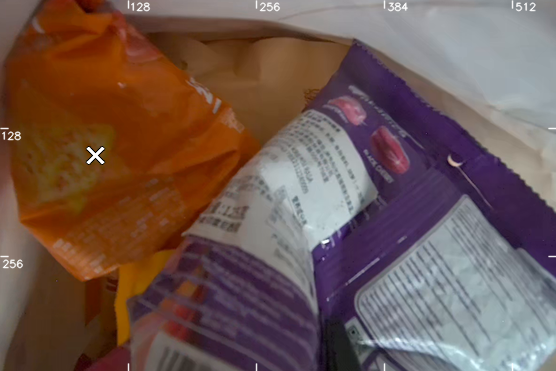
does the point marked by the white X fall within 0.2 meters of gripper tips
yep
